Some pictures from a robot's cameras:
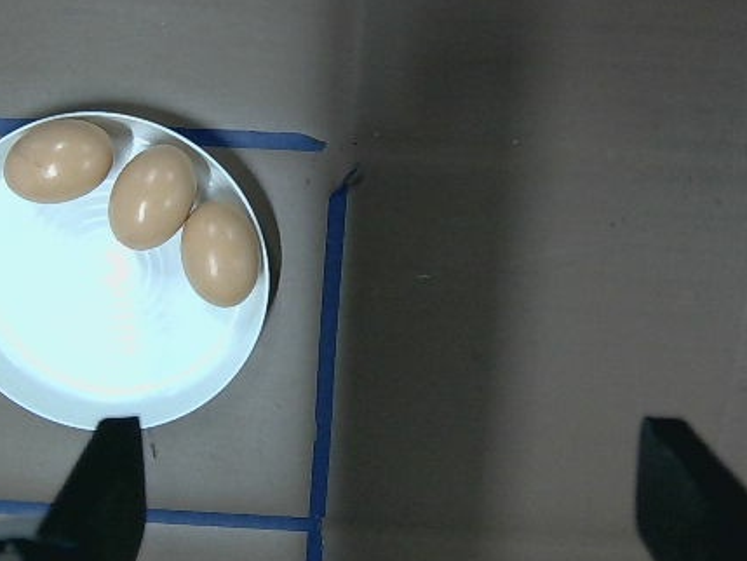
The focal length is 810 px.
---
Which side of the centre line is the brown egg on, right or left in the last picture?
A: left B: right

A

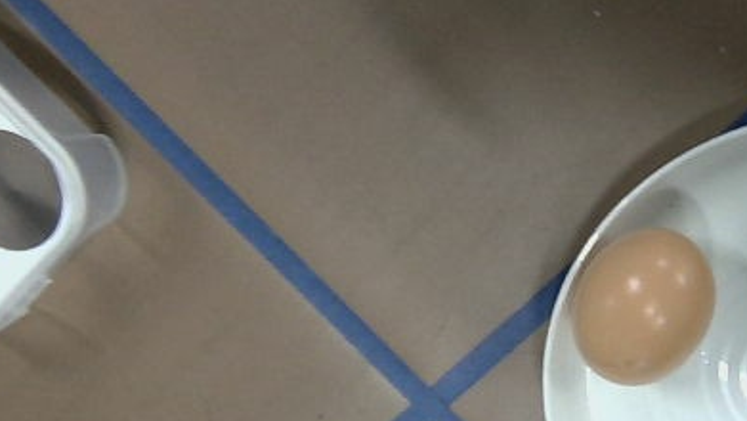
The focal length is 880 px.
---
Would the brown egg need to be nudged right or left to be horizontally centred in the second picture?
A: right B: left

B

